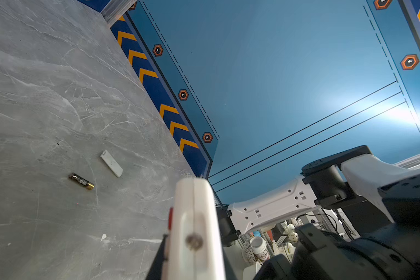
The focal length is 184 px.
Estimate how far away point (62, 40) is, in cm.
45.3
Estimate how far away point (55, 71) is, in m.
0.395
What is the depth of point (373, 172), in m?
0.274
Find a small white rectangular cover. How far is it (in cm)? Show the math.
Pixel: (111, 163)
Endpoints: (102, 152), (121, 174)
Size in pixels = √((121 - 102)² + (174 - 152)²) = 29 px
Physical size ≈ 6.2 cm
Depth = focal length × physical size / size in pixels = 184 × 6.2 / 29 = 39.3 cm
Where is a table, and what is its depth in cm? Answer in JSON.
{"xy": [19, 92], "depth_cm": 31.0}
